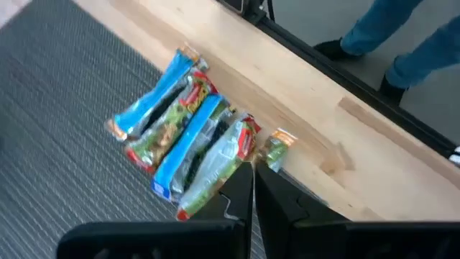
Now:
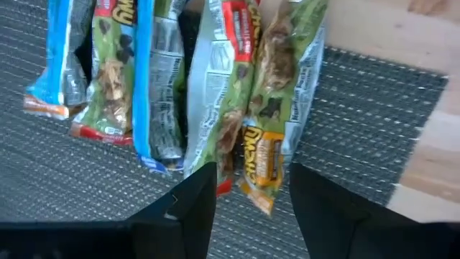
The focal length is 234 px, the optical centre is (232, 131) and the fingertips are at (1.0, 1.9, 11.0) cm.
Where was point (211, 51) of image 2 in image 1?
[225, 145]
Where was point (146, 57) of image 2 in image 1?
[194, 133]
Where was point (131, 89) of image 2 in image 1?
[172, 144]
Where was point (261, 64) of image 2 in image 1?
[248, 162]
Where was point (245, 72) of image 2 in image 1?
[239, 162]
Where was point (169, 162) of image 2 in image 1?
[173, 193]
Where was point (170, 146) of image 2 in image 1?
[179, 184]
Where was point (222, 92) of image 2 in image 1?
[222, 166]
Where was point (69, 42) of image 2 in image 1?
[155, 105]
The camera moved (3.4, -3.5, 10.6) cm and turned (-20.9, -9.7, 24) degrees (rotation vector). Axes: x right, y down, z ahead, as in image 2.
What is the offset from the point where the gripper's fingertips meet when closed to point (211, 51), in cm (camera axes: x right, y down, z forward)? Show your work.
In image 1: (225, 145)
Lens distortion: small
Without the rotation = (225, 145) rotated by (20.9, 9.7, -24) degrees = (253, 53)
Disparity in x = 253 - 211 = 42 px
Pixels from centre = 253 - 232 = 21 px
Depth = (focal length * move right - pixels from centre * move ahead) / disparity = (234 * 3.4 - 21 * 10.6) / 42 = (795.6 - 222.6) / 42 = 573 / 42 = 13.6 cm
Right of the camera = (x - centre x) * depth / focal length = (211 - 232) * 13.6 / 234 = -1.2 cm
Down from the camera = (y - centre y) * depth / focal length = (51 - 131) * 13.6 / 234 = -4.6 cm
Offset = (right, down, depth) - fingertips = (-1.2, -4.6, 13.6) - (1.0, 1.9, 11.0) = (-2.2, -6.5, 2.6) cm
Between the fingers? no
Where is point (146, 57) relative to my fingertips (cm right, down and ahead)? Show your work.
In image 1: (194, 133)
Lens distortion: small
Without the rotation = (194, 133) rotated by (20.9, 9.7, -24) degrees = (218, 55)
Disparity in x = 218 - 146 = 72 px
Pixels from centre = 218 - 232 = -14 px
Depth = (focal length * move right - pixels from centre * move ahead) / disparity = (234 * 3.4 - (-14) * 10.6) / 72 = (795.6 - (-148.4)) / 72 = 944 / 72 = 13.1 cm
Right of the camera = (x - centre x) * depth / focal length = (146 - 232) * 13.1 / 234 = -4.8 cm
Down from the camera = (y - centre y) * depth / focal length = (57 - 131) * 13.1 / 234 = -4.1 cm
Offset = (right, down, depth) - fingertips = (-4.8, -4.1, 13.1) - (1.0, 1.9, 11.0) = (-5.8, -6.0, 2.1) cm
Between the fingers? no
